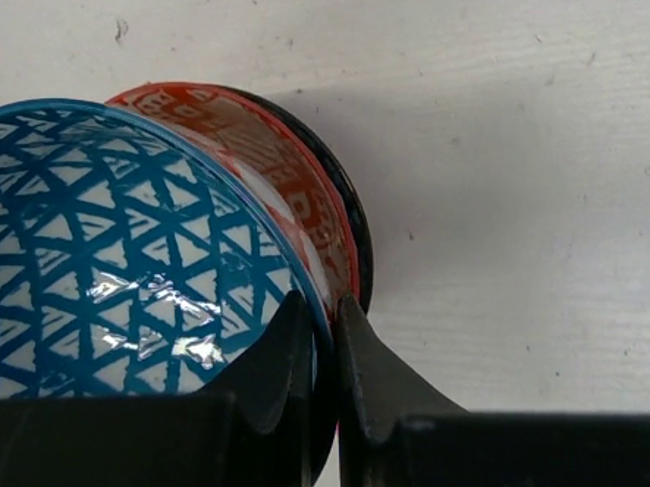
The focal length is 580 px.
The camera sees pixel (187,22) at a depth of 9 inches.
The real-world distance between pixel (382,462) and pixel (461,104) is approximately 7 inches.
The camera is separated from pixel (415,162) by 9 inches.
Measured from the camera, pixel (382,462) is 2 inches away.
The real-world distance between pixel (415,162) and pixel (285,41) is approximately 3 inches.
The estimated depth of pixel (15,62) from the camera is 11 inches.
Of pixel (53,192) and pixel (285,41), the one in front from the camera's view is pixel (53,192).
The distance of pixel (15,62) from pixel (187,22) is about 4 inches.
